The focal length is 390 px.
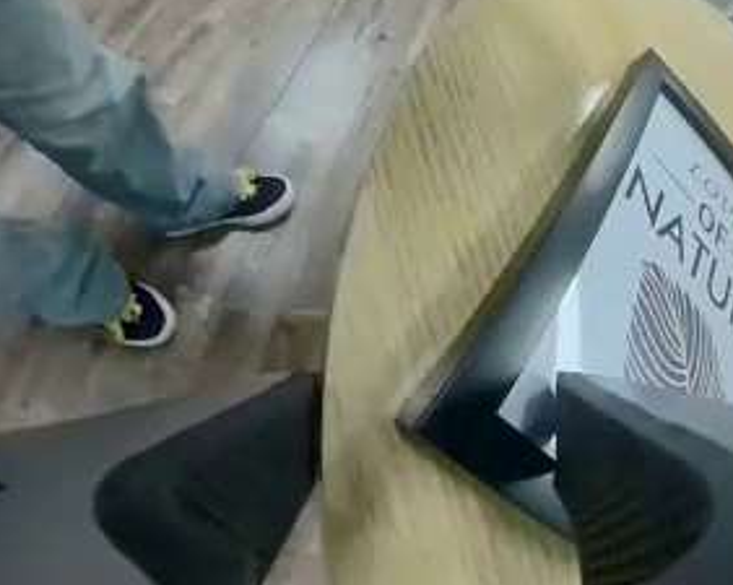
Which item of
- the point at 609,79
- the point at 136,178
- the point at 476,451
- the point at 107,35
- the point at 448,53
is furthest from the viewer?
the point at 107,35

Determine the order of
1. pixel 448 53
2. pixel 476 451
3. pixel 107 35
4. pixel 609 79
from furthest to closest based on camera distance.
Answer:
pixel 107 35
pixel 609 79
pixel 448 53
pixel 476 451

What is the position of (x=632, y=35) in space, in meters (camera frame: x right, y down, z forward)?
(0.153, -0.142, 0.161)

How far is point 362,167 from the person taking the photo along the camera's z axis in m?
0.888

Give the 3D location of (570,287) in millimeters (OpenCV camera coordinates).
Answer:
(62, 1, 113)

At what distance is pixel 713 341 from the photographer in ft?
0.426

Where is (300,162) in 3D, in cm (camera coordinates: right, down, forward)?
(-15.5, -28.4, 85.2)

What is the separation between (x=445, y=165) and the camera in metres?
0.119

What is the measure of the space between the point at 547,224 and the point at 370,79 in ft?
3.162

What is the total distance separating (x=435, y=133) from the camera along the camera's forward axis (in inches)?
4.68

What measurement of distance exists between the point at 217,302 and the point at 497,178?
0.742 m

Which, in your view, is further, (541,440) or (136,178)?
(136,178)

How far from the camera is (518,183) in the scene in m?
0.124

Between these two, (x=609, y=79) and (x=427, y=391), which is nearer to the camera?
(x=427, y=391)

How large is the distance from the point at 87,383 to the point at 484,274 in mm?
829

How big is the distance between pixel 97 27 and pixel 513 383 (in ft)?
3.800

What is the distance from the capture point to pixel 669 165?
0.438ft

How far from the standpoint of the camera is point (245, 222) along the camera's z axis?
78.7 centimetres

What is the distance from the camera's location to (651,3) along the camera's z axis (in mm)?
175

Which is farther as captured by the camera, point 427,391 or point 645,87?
point 645,87

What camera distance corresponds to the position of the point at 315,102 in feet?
2.878

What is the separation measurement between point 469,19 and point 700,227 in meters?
0.138

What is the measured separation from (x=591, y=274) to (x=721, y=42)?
0.299 metres
